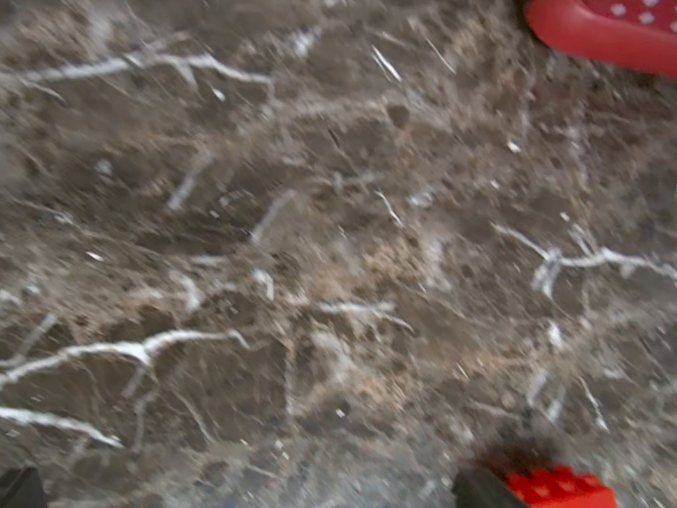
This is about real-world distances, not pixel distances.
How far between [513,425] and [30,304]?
0.30m

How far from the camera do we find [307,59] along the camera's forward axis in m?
0.29

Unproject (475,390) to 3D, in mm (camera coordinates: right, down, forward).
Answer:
(81, 80, 293)

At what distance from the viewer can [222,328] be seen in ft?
0.80

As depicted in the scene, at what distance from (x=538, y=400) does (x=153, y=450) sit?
0.790ft

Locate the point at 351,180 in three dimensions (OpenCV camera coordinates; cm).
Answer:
(0.6, -4.5, 28.6)

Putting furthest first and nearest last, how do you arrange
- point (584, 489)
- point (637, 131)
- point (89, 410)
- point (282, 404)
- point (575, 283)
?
point (637, 131), point (575, 283), point (584, 489), point (282, 404), point (89, 410)

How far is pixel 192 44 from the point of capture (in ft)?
0.86

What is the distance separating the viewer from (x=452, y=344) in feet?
0.96

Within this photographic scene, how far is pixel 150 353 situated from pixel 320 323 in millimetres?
101

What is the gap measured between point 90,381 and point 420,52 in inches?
11.60

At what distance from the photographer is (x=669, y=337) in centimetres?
35.2

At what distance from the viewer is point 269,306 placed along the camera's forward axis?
10.02 inches

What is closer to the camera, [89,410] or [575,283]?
[89,410]

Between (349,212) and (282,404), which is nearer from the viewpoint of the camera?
(282,404)

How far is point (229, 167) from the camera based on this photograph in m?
0.26

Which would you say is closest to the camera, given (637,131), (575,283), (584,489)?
(584,489)

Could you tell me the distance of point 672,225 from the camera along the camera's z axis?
14.56 inches

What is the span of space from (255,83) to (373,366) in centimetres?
18.3

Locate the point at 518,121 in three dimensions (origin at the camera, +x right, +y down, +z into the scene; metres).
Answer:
(0.122, -0.088, 0.338)

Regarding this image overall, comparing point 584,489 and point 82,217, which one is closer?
point 82,217

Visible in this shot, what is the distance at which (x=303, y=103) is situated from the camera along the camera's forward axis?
282mm

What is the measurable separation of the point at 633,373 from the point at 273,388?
0.25 meters
